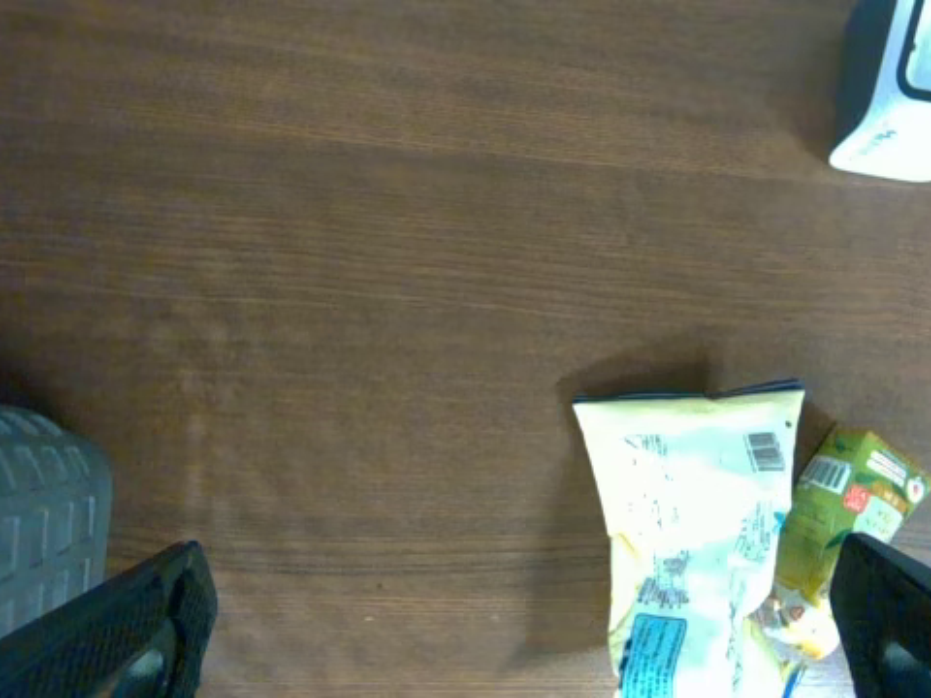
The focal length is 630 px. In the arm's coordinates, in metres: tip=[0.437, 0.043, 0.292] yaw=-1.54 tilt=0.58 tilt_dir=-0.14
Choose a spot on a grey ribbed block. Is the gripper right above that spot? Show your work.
Grey ribbed block: at (6, 477)
Where the gripper would land: (470, 458)
Error right in the picture: about -0.203 m
Error up in the picture: about -0.005 m
Picture right, in the arm's axes = (cos(yaw), sin(yaw)) = (cos(-1.54), sin(-1.54)) = (0.031, -1.000)
Picture up, in the arm's axes = (-sin(yaw), cos(yaw)) = (1.000, 0.031)
Move = error right * picture right + error up * picture up = -0.203 * (0.031, -1.000) + (-0.005) * (1.000, 0.031) = (-0.011, 0.203) m
Target = tip + move = (0.437, 0.043) + (-0.011, 0.203) = (0.426, 0.246) m
Length of the move = sqrt((-0.011)^2 + 0.203^2) = 0.203 m
Lined up (within 0.02 m)? 0.203 >= 0.02, so no
